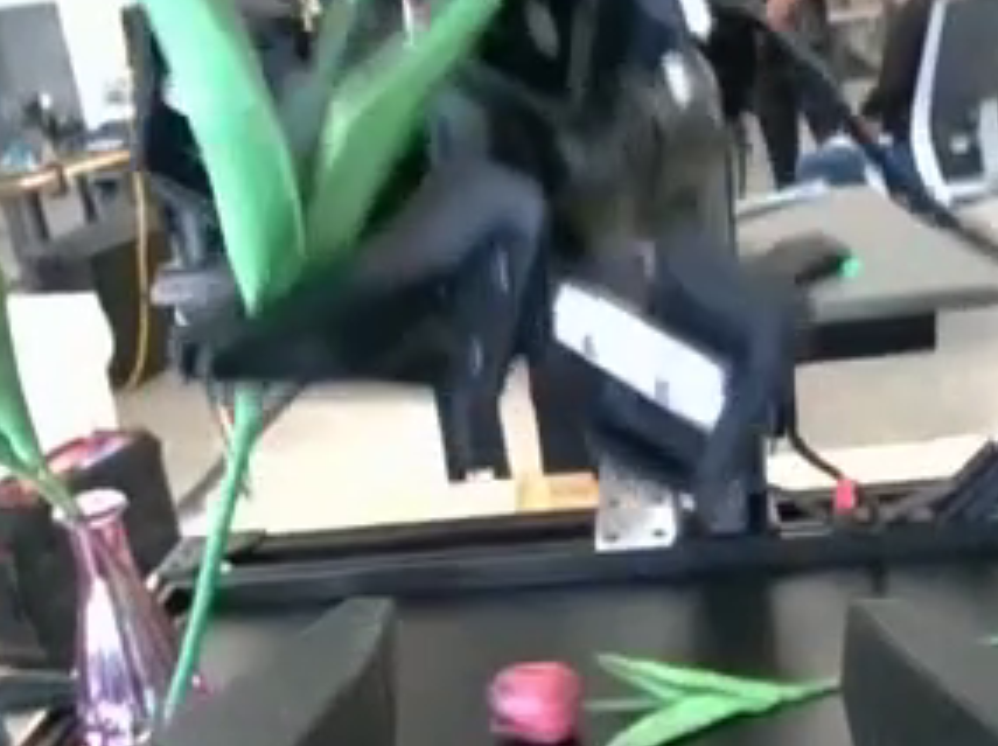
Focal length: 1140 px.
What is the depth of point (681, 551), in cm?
70.4
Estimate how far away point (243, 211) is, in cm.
22.1
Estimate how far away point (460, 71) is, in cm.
27.5
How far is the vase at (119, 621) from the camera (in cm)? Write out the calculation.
Real span ~ 4.4 cm
Edge pixels: (76, 625), (170, 617)
Span in the image = sqrt((170 - 76)**2 + (625 - 617)**2) = 94 px
Distance = focal length * real span / span in the image = 1140 * 4.4 / 94 = 53.4 cm
